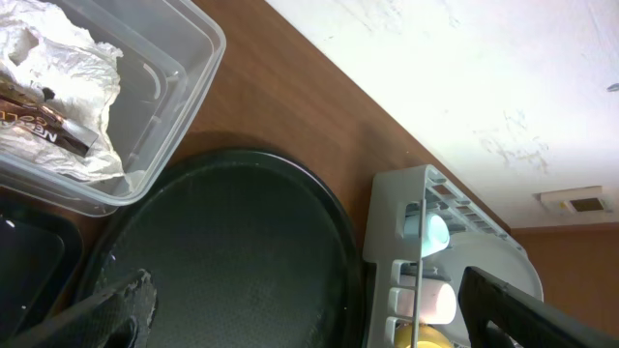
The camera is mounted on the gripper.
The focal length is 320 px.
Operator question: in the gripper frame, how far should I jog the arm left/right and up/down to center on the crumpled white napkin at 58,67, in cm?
left by 20.1 cm / up by 4.0 cm
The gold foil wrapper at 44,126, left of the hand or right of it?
left
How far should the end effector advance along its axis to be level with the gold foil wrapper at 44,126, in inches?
roughly 6.7 in
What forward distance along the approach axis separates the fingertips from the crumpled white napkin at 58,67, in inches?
roughly 7.5 in
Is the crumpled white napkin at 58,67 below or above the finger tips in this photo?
above
